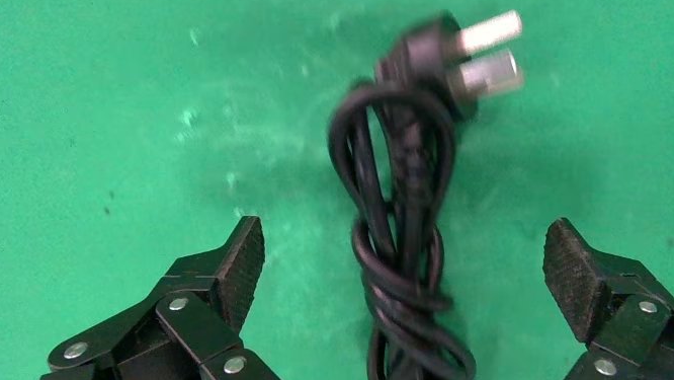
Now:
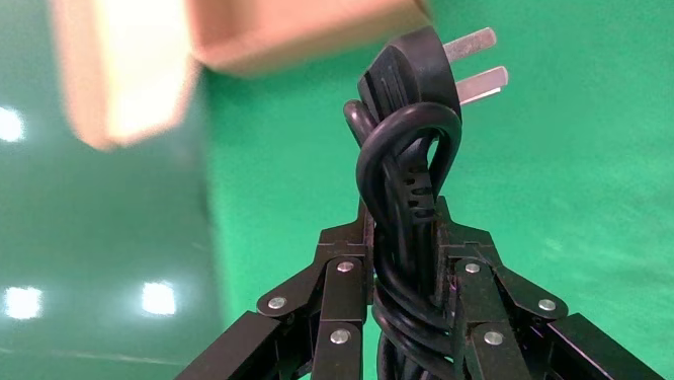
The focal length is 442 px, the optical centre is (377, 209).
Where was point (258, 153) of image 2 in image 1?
out of view
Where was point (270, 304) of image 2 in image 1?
on the gripper
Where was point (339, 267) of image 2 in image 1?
on the gripper
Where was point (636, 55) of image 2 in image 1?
out of view
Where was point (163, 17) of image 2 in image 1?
out of view
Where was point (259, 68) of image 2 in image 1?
out of view
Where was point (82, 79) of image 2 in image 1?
out of view
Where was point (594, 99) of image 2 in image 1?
out of view
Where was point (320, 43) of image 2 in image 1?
out of view
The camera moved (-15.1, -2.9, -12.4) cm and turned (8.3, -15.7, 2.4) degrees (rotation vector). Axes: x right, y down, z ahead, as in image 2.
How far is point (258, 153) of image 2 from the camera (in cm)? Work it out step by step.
In image 1: out of view, so can't triangulate
Estimated depth ≈ 36.5 cm
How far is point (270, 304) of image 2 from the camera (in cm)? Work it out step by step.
In image 1: it moves with the camera, so can't triangulate
Estimated depth ≈ 11.0 cm
